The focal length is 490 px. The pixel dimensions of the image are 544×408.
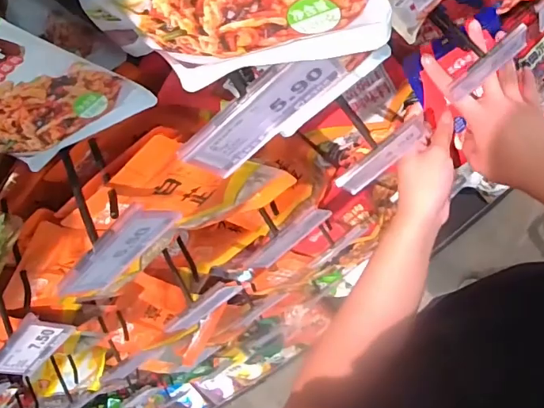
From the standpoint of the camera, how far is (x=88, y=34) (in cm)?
30.7

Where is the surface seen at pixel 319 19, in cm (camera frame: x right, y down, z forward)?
(2.0, -8.3, 20.7)

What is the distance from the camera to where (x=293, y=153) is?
2.069 ft

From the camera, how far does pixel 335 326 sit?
49.4 centimetres

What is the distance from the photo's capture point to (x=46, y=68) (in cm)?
25.7

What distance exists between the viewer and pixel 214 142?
0.27 m

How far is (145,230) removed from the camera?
313 millimetres

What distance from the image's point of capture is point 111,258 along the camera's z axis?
0.32 m

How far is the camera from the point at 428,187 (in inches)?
18.53

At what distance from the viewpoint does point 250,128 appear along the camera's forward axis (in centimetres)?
27.0
